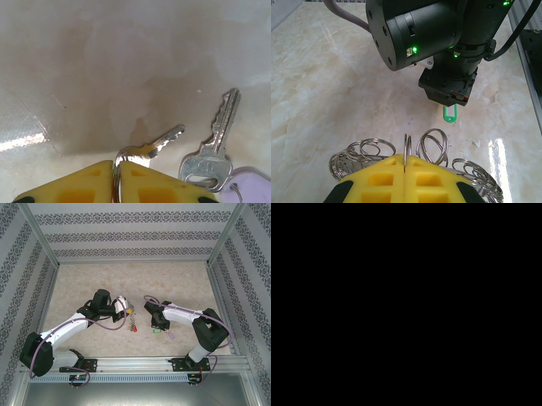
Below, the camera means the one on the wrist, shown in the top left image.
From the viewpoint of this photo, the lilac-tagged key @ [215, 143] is 10.5 cm away.
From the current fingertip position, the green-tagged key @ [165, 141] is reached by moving 2.1 cm to the right, 0.4 cm up and 1.4 cm forward.
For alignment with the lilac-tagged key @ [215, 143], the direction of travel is right.
